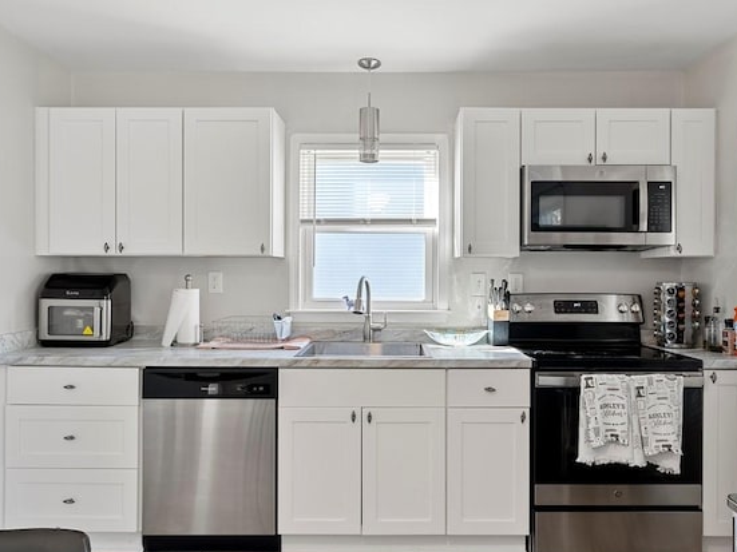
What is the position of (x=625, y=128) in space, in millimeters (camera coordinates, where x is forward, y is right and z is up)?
(2974, 1228, 703)

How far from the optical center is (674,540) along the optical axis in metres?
2.63

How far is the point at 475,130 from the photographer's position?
3009 mm

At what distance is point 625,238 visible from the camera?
2.94m

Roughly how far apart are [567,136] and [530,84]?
51 centimetres

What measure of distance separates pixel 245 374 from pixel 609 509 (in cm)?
163

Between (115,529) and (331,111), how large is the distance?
2.24 meters

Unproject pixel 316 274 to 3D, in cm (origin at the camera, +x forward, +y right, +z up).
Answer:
(341, -28, 1)

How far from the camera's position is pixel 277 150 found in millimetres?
3156

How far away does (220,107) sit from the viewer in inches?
125

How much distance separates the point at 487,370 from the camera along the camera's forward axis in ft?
8.65

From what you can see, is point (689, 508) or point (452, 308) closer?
point (689, 508)

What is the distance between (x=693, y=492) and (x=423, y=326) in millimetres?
1452

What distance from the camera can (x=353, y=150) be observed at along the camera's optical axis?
338 centimetres

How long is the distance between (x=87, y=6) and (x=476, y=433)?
2.38 m

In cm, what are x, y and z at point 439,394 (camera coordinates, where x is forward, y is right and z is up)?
(265, 30, -50)

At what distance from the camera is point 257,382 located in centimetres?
268

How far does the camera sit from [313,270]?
341cm

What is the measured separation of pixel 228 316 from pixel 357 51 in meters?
1.52

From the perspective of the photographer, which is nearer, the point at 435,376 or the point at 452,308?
the point at 435,376

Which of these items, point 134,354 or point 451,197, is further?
point 451,197
